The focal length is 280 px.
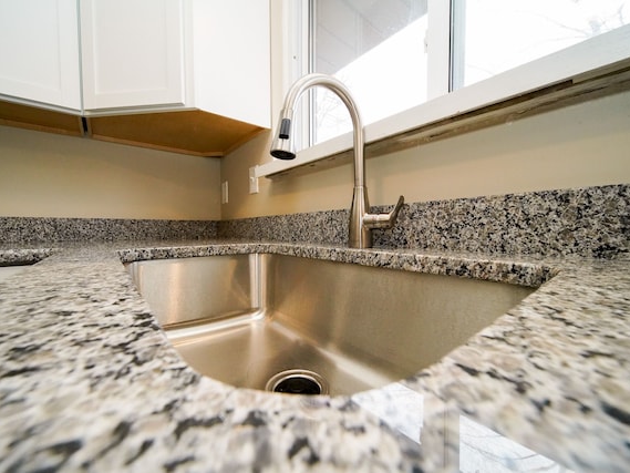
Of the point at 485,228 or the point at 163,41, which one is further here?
the point at 163,41

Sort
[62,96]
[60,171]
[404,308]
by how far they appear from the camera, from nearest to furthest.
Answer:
[404,308] → [62,96] → [60,171]

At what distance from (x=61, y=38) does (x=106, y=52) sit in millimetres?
143

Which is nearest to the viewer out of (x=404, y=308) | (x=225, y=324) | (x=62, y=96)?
(x=404, y=308)

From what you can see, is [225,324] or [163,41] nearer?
[225,324]

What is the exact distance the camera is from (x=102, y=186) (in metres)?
1.31

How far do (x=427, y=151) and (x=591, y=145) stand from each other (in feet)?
0.91

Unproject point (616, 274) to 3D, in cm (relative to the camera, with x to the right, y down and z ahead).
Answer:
(33, 4, 33)

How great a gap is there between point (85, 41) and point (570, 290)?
1.48m

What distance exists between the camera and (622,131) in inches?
17.7

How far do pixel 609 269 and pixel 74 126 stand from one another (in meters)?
1.72

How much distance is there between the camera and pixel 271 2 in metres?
1.23

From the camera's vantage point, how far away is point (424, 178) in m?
0.68

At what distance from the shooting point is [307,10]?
3.83 ft

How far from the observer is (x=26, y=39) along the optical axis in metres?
0.88

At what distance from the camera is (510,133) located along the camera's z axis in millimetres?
558

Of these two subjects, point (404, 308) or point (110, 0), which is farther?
point (110, 0)

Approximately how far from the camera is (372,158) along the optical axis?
31.2 inches

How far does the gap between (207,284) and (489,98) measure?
2.55 ft

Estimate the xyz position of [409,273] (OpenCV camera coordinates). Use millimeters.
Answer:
(172, 68, 519)

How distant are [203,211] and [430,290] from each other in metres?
1.47

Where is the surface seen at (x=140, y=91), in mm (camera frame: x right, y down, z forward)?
(-647, -535, 987)

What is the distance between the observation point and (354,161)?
2.30 ft
